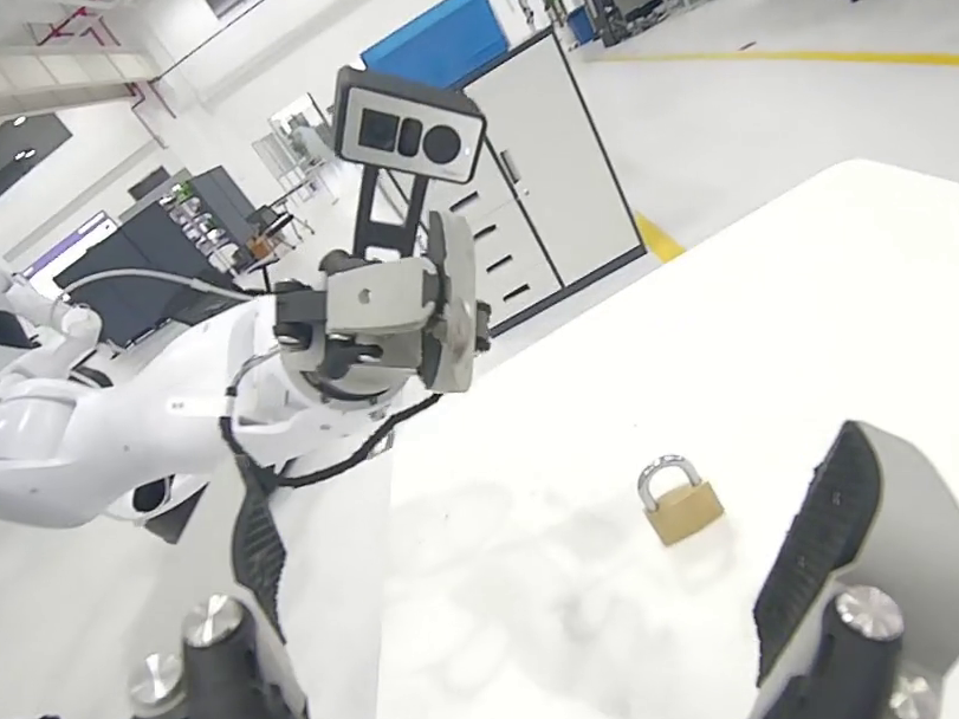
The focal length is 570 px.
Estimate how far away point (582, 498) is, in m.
0.445
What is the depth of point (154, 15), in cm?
584.0
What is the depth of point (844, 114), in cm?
246.8
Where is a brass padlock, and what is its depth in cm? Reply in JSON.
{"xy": [687, 506], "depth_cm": 35.6}
